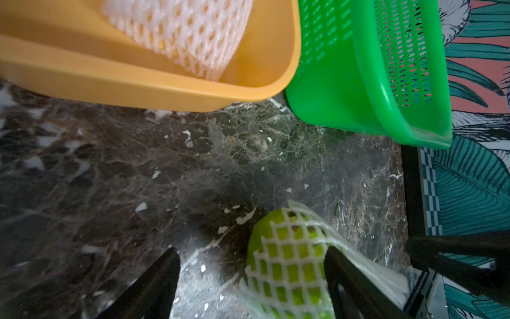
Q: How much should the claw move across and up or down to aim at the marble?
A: left: 76 mm and up: 26 mm
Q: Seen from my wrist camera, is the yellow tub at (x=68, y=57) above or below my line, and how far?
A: up: 88 mm
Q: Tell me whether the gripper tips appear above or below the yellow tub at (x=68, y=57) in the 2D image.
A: below
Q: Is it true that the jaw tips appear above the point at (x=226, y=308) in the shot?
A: yes
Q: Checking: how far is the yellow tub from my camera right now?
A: 49 mm
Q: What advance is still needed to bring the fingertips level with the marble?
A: 25 mm
